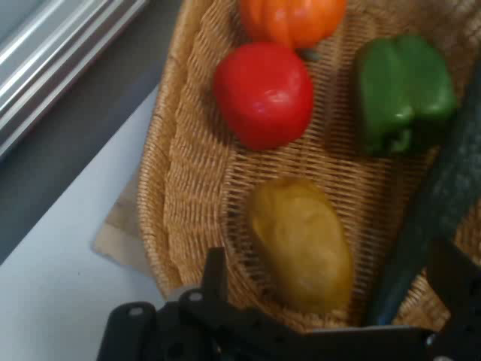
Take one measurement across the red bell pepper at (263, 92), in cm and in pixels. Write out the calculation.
True size ≈ 7.8 cm
Edge pixels: (244, 45), (285, 144)
Size in the image = √((285 − 244)² + (144 − 45)²) = 107 px
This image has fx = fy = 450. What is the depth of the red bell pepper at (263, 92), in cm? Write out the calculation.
Depth = focal length × true size / size in the image = 450 × 7.8 / 107 = 32.8 cm
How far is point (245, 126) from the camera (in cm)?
32.6
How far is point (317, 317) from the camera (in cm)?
32.0
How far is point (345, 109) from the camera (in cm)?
37.2
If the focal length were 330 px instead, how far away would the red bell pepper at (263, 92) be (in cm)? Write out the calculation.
Depth = focal length × true size / size in the image = 330 × 7.8 / 107 = 24.1 cm
